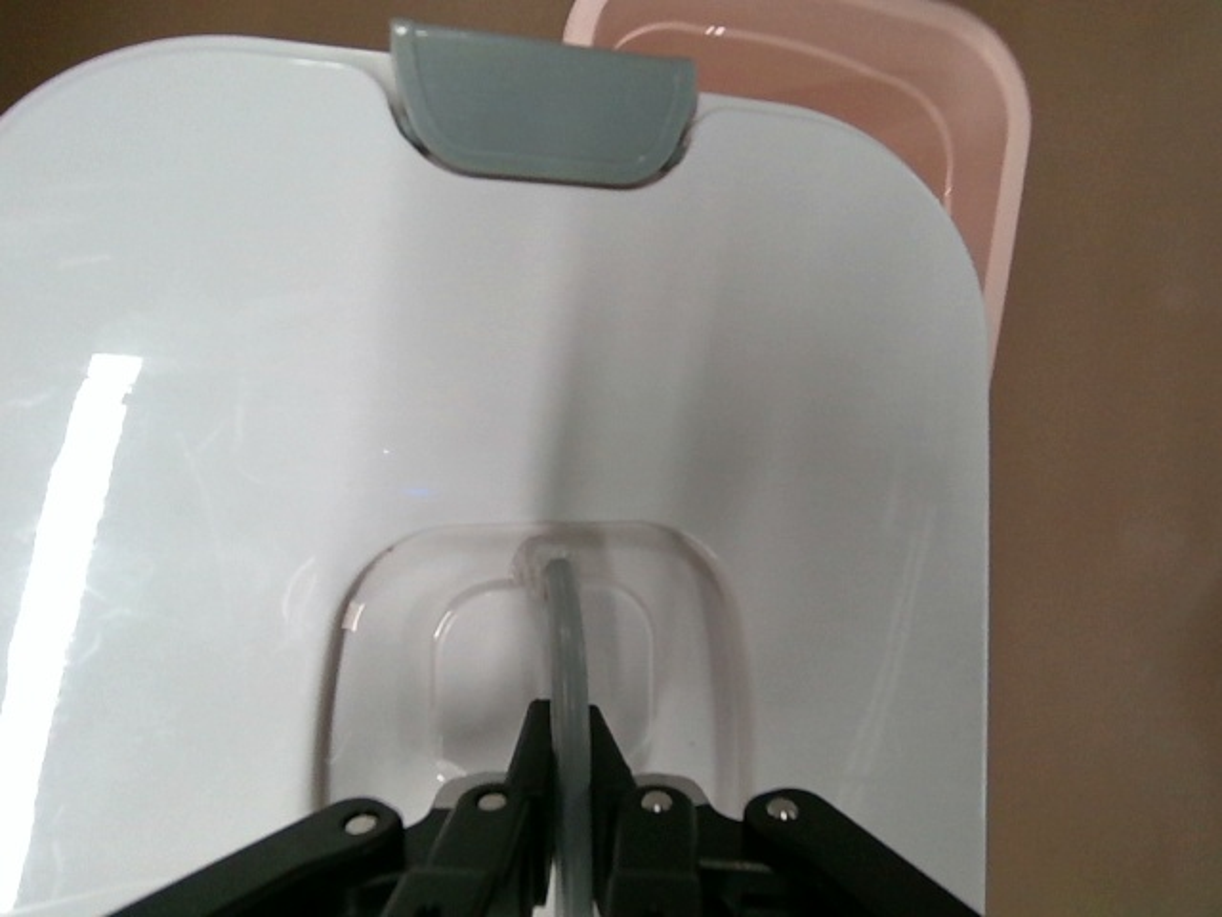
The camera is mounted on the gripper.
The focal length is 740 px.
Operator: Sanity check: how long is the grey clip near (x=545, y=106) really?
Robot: 6.6cm
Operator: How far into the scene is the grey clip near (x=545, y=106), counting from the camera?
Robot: 16.4cm
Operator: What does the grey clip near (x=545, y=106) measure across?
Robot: 3.0cm
